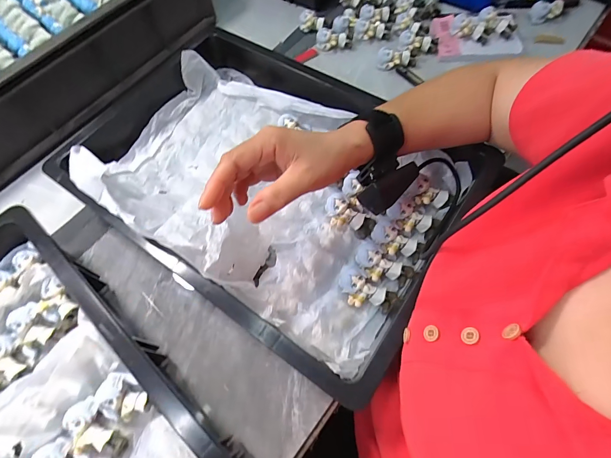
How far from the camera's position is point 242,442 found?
343 millimetres

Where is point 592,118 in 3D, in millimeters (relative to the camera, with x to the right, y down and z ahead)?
(200, -77, 233)

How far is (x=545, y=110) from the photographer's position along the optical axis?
0.862 feet

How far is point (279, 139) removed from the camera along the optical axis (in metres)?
0.276

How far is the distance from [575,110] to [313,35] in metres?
0.423

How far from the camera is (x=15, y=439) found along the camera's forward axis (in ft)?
1.012

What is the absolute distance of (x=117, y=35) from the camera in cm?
52.3

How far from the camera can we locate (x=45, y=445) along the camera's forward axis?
0.305 m

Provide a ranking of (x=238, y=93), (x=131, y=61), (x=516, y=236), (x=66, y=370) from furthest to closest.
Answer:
(x=131, y=61)
(x=238, y=93)
(x=66, y=370)
(x=516, y=236)

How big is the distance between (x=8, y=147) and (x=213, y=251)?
376 millimetres

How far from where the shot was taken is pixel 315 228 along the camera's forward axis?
41.8cm

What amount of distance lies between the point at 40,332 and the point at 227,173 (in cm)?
28.4

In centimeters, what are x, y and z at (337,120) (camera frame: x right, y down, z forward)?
(4.2, -14.0, 43.2)

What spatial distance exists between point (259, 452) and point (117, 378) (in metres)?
0.157

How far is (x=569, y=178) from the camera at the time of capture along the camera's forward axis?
205mm

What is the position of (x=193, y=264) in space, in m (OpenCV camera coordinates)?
(-0.106, 0.034, 0.318)

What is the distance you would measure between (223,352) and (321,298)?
5.00 inches

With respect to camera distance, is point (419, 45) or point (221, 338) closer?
point (221, 338)

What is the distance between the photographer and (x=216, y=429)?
34.6cm

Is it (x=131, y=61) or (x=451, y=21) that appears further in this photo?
(x=131, y=61)

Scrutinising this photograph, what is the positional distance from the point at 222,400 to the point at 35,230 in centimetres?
27.1

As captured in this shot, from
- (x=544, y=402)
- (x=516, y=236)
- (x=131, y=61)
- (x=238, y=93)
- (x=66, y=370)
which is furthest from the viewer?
(x=131, y=61)

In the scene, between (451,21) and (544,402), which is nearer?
(544,402)
